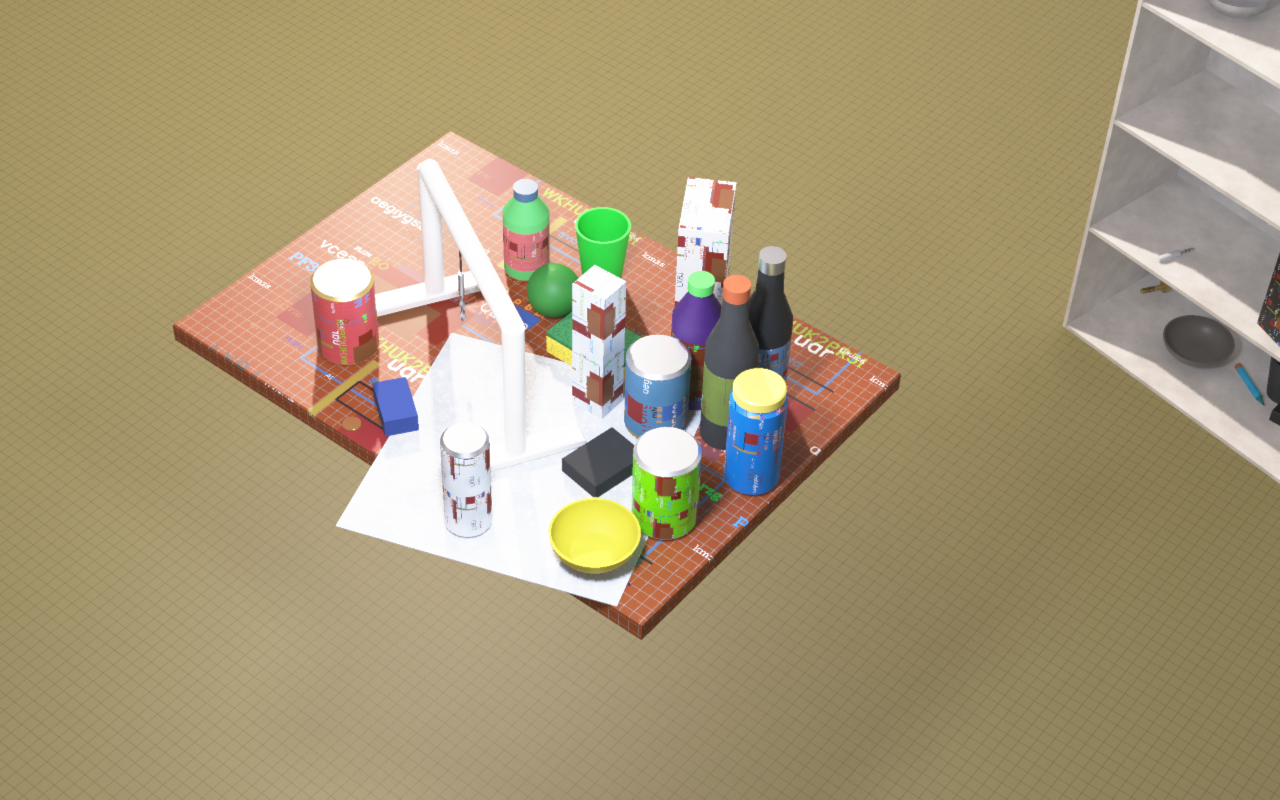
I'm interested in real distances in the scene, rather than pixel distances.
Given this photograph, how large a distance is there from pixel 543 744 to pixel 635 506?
0.967 m

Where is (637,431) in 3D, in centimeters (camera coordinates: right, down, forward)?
(-0.3, 3.6, 240.4)

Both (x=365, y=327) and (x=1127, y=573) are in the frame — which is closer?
(x=365, y=327)

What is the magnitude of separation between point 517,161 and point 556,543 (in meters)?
1.983

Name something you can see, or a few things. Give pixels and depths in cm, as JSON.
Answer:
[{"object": "can", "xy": [466, 479], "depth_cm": 223.3}, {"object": "bottle", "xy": [525, 231], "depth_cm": 255.0}]

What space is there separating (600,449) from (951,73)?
2267 mm

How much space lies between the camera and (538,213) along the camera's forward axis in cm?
254.7

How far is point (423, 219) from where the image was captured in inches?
97.80

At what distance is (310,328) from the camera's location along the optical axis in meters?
2.536

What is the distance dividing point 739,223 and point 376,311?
65.21 inches

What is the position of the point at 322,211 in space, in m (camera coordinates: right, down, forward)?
(-0.612, -0.363, 4.026)

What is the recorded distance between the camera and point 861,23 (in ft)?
14.822

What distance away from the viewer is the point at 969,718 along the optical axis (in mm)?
3219

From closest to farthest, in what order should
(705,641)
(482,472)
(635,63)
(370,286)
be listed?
(482,472), (370,286), (705,641), (635,63)

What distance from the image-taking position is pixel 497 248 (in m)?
2.649

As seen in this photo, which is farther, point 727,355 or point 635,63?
point 635,63

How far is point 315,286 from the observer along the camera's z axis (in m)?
2.426

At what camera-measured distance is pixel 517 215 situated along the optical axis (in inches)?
100.13
